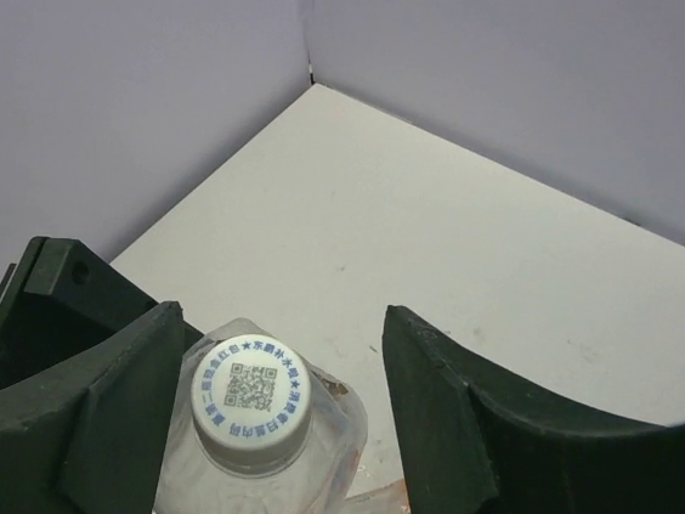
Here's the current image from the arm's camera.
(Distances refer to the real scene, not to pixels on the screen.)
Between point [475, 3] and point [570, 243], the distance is 0.332m.
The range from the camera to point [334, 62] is 0.892m.
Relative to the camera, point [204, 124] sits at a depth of 0.799m.
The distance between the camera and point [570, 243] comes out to 0.727m.
